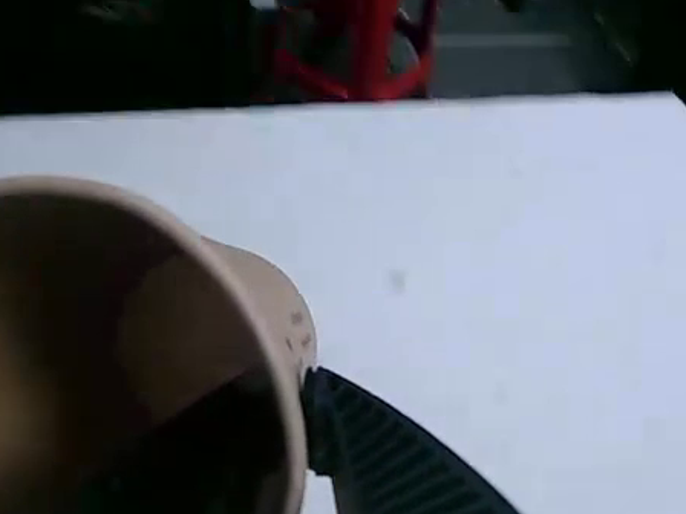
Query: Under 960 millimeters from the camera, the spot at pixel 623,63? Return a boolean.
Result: False
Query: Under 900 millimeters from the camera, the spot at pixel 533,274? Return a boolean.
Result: True
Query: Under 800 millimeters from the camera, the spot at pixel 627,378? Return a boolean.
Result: True
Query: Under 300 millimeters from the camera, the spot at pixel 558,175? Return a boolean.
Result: False
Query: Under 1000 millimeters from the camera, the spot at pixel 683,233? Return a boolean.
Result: True
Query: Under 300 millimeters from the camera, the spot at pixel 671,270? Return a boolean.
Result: False
